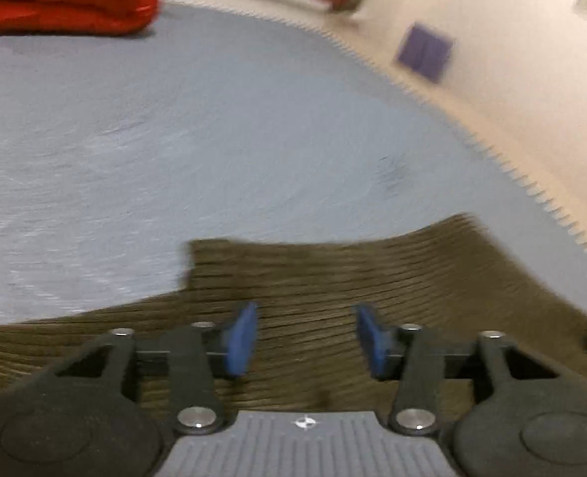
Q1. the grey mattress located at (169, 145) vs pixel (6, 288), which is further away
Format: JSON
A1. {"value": "grey mattress located at (169, 145)"}

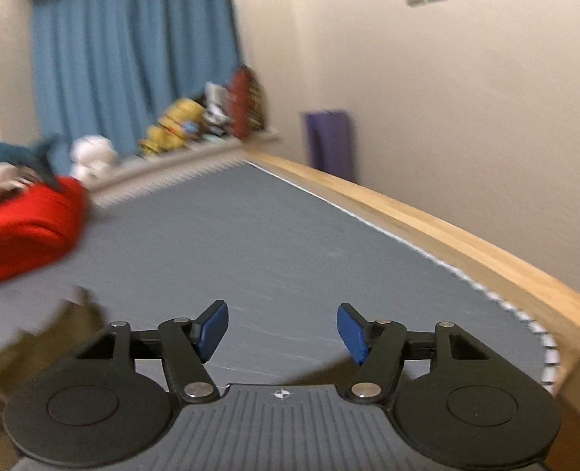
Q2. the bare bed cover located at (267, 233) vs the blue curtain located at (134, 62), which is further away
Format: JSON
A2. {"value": "blue curtain"}

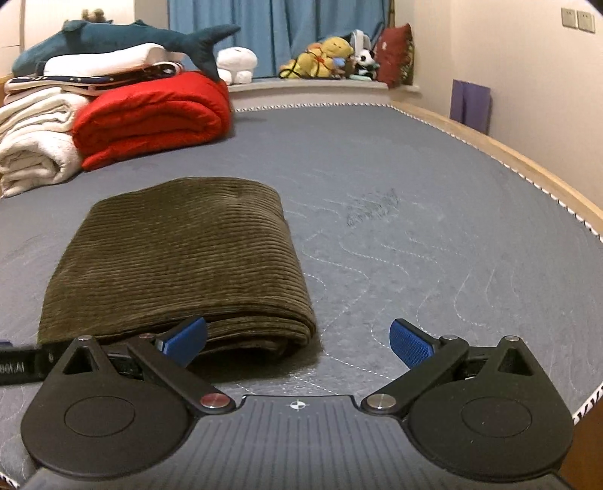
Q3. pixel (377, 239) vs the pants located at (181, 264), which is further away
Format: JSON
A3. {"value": "pixel (377, 239)"}

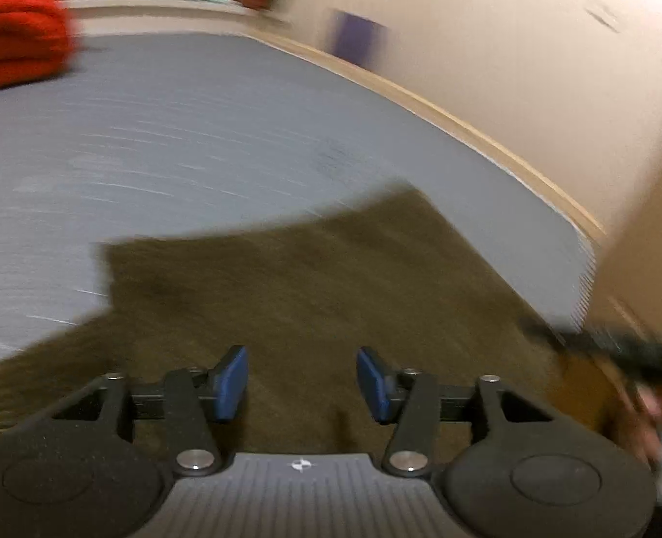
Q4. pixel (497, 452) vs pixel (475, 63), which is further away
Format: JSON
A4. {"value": "pixel (475, 63)"}

